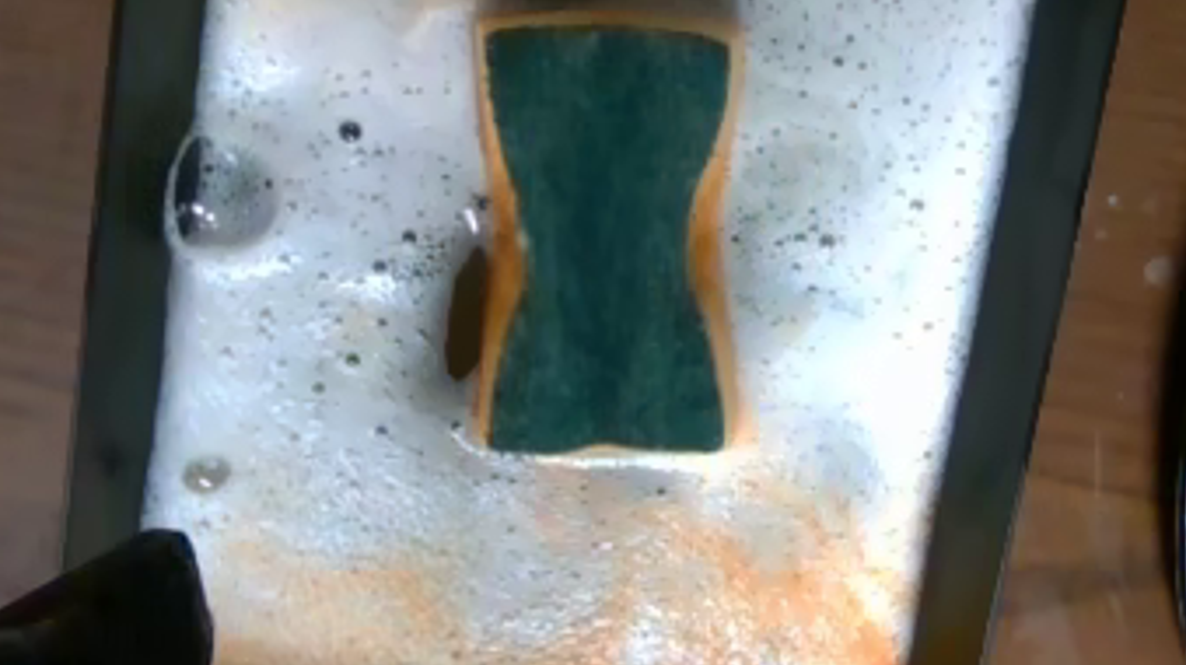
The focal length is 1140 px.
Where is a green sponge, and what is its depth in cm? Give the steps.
Location: (603, 239)
Endpoints: (604, 457), (609, 12)
Size in the image = sqrt((609 - 604)^2 + (457 - 12)^2) = 445 px
Real size: about 9.0 cm
Distance = focal length * real size / size in the image = 1140 * 9.0 / 445 = 23.1 cm
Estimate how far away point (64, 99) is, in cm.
24.3
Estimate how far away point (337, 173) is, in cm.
24.3
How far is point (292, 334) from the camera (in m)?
0.246
